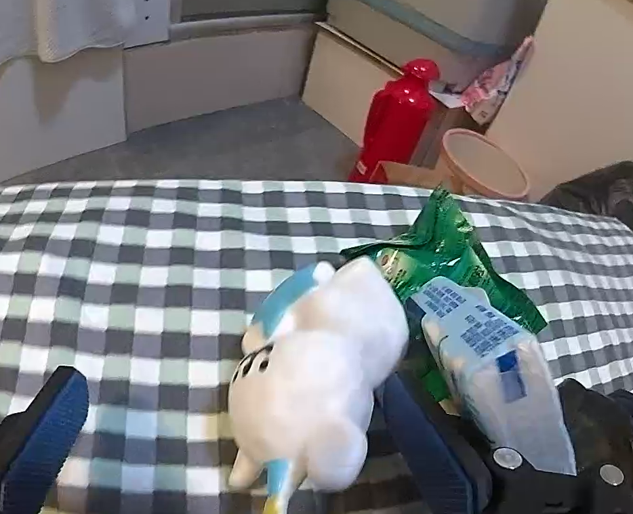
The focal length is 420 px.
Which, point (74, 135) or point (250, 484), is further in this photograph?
point (74, 135)

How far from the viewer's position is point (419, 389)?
0.335ft

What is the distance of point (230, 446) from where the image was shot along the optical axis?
12.1 cm

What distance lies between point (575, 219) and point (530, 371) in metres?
0.238

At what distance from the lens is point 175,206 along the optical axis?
0.175 meters

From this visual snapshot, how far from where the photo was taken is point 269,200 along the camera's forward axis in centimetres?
19.4

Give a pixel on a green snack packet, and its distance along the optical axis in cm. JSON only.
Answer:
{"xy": [454, 257], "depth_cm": 16.7}

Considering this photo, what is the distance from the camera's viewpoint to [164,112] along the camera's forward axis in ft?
3.328

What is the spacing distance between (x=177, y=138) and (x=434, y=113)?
2.152 feet

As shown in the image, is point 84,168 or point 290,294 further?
point 84,168

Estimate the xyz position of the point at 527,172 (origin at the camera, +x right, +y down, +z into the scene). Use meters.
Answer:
(0.534, -0.205, 0.933)

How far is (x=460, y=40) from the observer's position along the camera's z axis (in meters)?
0.825

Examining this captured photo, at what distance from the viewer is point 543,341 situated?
0.597 ft

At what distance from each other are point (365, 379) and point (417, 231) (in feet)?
0.300

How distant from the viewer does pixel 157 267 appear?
0.152 meters

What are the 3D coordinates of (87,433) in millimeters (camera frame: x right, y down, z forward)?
(-69, 56, 108)

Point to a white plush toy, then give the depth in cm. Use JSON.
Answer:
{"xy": [318, 377], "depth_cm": 10.3}

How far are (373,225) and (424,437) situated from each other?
121mm

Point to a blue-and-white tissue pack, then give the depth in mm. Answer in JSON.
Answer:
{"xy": [495, 364], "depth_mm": 91}

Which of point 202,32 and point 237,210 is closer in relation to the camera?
point 237,210
